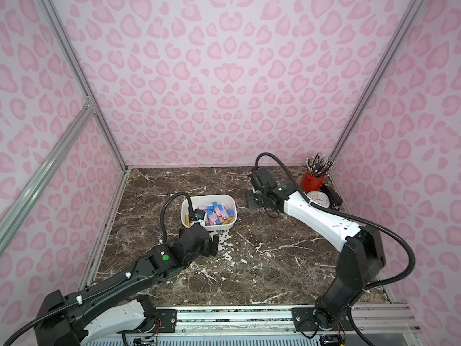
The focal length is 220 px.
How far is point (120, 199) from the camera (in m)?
1.114
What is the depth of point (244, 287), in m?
0.827
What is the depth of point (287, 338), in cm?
71.9
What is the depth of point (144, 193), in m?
1.119
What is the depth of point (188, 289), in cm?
82.4
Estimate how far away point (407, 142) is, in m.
0.779
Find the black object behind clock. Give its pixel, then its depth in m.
(334, 199), 1.031 m
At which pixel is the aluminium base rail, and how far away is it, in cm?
(366, 320), 76.1 cm
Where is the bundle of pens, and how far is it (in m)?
(318, 165), 1.047 m
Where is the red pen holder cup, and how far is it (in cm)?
(309, 183), 105.5 cm
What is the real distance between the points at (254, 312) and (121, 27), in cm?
112.8
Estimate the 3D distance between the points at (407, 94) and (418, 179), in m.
0.308
